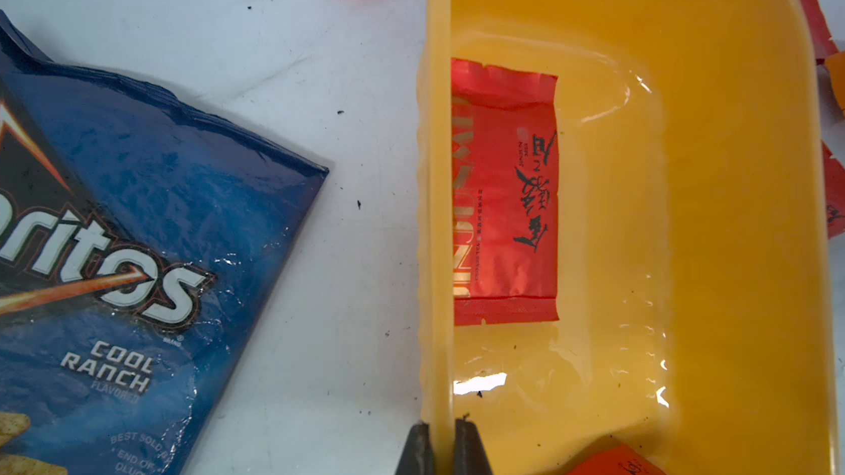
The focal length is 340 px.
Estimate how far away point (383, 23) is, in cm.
19.9
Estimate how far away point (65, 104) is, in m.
0.156
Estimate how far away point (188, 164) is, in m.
0.160
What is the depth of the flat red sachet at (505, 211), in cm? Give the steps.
Actual span: about 10.7 cm
Opposite edges: (504, 68), (507, 323)
Apparent span = sqrt((507 - 504)^2 + (323 - 68)^2) = 255 px
Distance from the camera = focal length * actual span / apparent span = 340 * 10.7 / 255 = 14.3 cm
